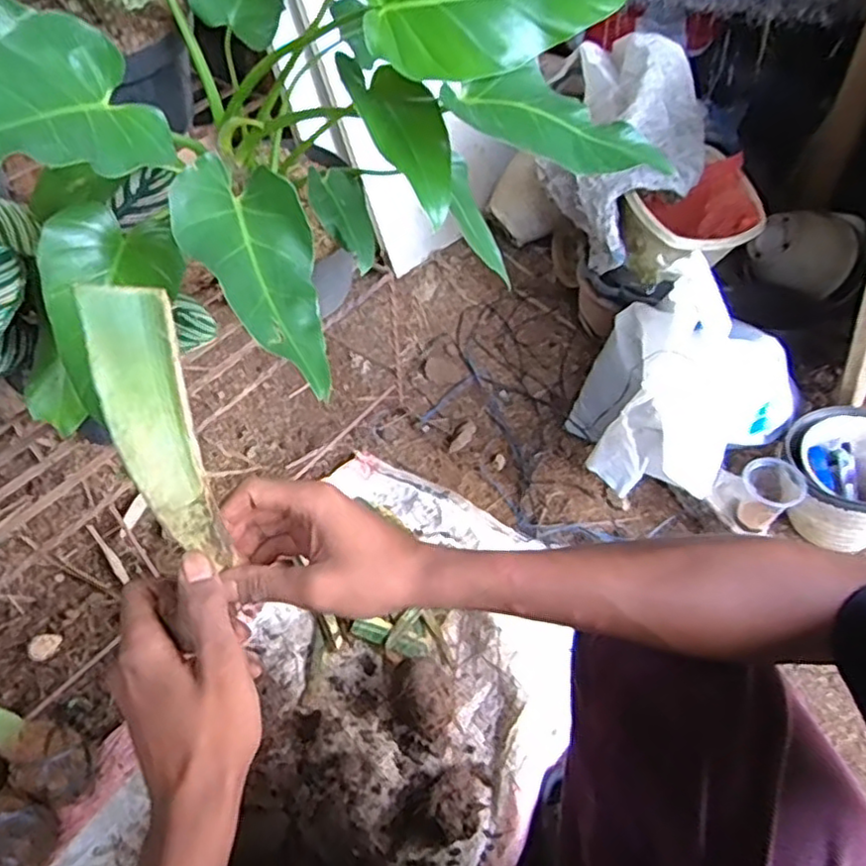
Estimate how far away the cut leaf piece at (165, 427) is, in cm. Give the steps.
Opposite edges: (117, 287), (185, 550)
Physical span ≈ 14.0 cm
Span in the image = √((185 - 117)² + (550 - 287)²) = 272 px
Focal length ≈ 660 px
Depth = focal length × physical span / span in the image = 660 × 14.0 / 272 = 34.0 cm
